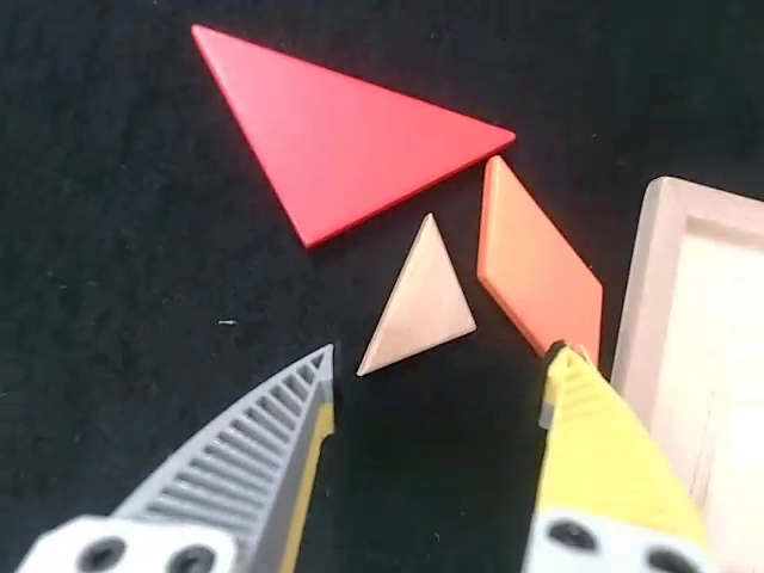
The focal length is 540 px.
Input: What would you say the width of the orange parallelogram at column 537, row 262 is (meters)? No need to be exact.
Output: 0.03 meters
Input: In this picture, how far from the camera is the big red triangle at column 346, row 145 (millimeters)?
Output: 155 millimeters
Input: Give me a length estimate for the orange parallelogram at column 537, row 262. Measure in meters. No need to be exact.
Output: 0.05 meters
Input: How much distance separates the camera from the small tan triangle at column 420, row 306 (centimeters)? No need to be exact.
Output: 15 centimeters
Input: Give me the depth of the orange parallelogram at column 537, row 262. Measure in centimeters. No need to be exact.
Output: 16 centimeters
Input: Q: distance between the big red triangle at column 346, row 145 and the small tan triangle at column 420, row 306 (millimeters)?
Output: 51 millimeters
